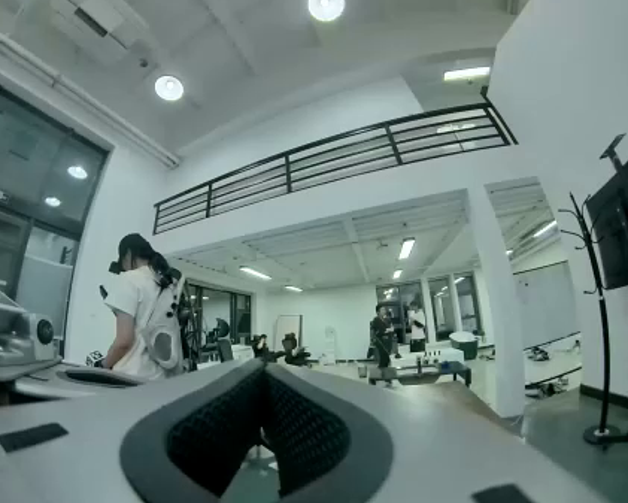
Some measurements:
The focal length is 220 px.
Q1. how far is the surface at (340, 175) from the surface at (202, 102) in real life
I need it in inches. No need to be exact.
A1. about 151 inches

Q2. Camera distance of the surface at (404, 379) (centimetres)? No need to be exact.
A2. about 209 centimetres

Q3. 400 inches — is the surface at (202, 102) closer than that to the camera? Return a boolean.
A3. true

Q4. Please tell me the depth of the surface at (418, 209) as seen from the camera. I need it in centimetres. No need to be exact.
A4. about 332 centimetres

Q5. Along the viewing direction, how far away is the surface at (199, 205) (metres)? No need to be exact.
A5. about 3.73 metres

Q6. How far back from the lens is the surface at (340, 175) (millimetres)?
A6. about 3066 millimetres

